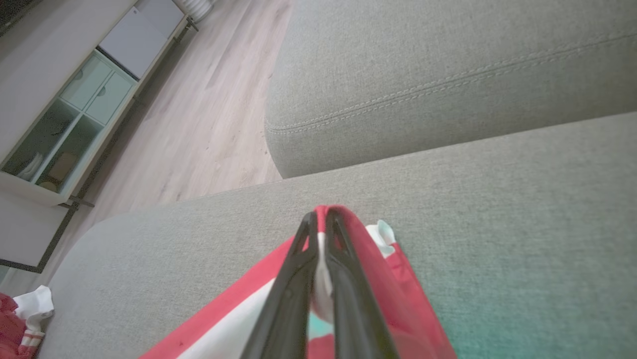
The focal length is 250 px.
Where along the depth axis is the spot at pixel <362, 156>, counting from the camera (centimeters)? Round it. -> 30
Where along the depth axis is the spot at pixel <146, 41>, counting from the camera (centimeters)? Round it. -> 188
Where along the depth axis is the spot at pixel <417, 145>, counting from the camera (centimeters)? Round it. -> 27
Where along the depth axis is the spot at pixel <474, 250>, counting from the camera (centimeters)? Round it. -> 12
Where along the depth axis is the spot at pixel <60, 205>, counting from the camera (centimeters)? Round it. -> 162
